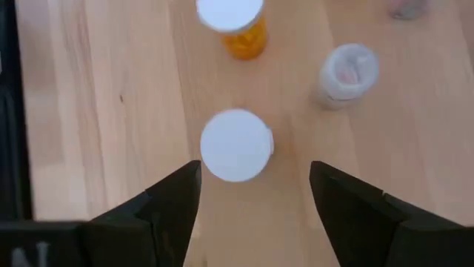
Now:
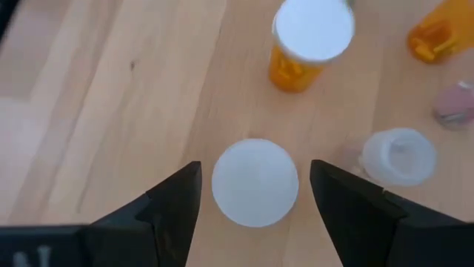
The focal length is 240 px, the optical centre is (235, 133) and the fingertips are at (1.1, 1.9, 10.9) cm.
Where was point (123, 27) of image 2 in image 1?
[100, 71]
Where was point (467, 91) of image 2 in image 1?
out of view
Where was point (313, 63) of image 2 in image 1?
[253, 23]
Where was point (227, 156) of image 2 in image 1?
[207, 134]
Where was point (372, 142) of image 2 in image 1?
[322, 67]
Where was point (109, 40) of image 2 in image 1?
[95, 87]
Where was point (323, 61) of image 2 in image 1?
[257, 18]
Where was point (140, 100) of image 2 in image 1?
[139, 122]
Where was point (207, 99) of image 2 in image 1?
[188, 94]
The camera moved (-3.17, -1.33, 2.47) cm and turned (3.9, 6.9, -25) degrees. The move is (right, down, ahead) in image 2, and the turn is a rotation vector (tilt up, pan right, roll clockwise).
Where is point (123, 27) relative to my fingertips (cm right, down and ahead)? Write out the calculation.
Match in image 1: (100, 71)
Lens distortion: small
With the camera's turn undone = (100, 71) rotated by (-3.9, -6.9, 25) degrees = (102, 24)
Parallax in x = 102 - 123 = -21 px
Pixels from centre = 102 - 235 = -133 px
Depth = (focal length · move right - pixels from centre · move ahead) / parallax = (240 · (-3.17) - (-133) · 2.47) / (-21) = (-760.8 - (-328.51)) / (-21) = -432.29 / (-21) = 20.6 cm
Right of the camera = (x - centre x) · depth / focal length = (123 - 235) · 20.6 / 240 = -9.6 cm
Down from the camera = (y - centre y) · depth / focal length = (27 - 133) · 20.6 / 240 = -9.1 cm
Offset = (right, down, depth) - fingertips = (-9.6, -9.1, 20.6) - (1.1, 1.9, 10.9) = (-10.7, -11.0, 9.7) cm
Would the fingertips close on that exact spot? no
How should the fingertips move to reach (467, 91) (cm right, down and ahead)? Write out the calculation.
Match in image 1: out of view, so can't triangulate
Depth ≈ 16.8 cm
Right of the camera ≈ 16.5 cm
Down from the camera ≈ -3.0 cm
Offset = (right, down, depth) - fingertips = (16.5, -3.0, 16.8) - (1.1, 1.9, 10.9) = (15.4, -4.9, 5.9) cm
Would the fingertips close on that exact spot? no
